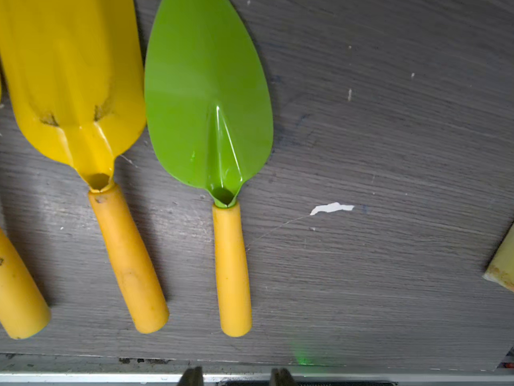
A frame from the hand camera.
If the arm carries something sideways from the green shovel to the wooden handle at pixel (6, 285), which direction does it move across the picture, left or right?
Answer: Left
Answer false or true: in the wrist camera view, the gripper is to the right of the wooden handle.
Answer: True
Suppose the image is mirrored top-to-bottom; is the wooden handle then positioned higher in it than the green shovel?
Answer: Yes
